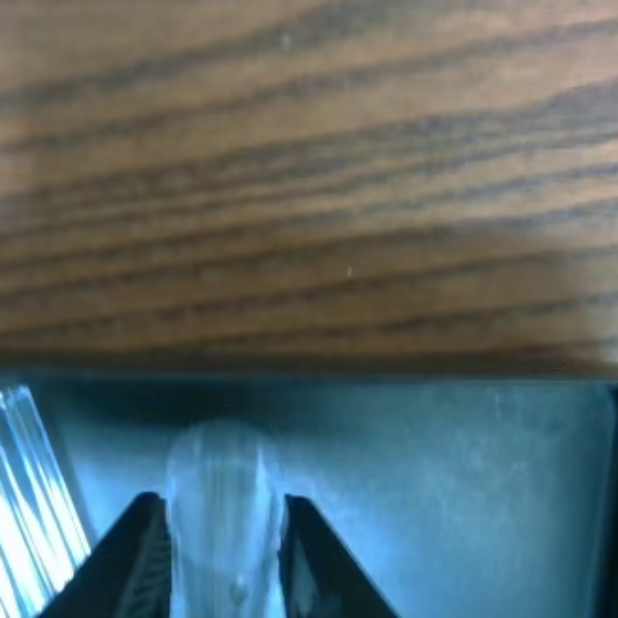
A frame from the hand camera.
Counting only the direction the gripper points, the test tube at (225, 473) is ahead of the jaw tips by 3.7 centimeters.
